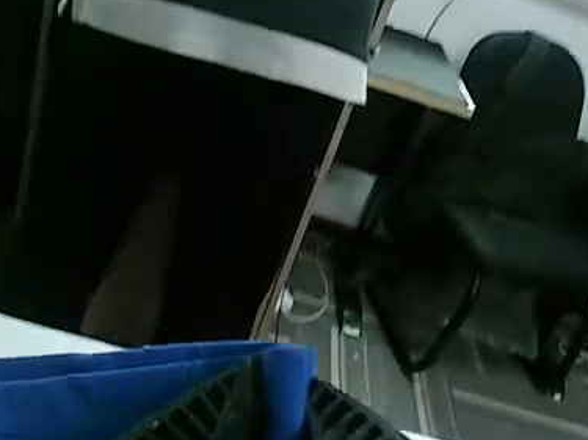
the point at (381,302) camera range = 2.07 metres
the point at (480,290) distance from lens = 1.72 metres
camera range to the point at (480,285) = 1.71 metres
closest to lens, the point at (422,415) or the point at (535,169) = the point at (422,415)
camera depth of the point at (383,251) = 2.22 metres
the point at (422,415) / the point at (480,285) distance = 0.35 metres
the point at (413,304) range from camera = 2.12 metres
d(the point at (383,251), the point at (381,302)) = 0.21 metres
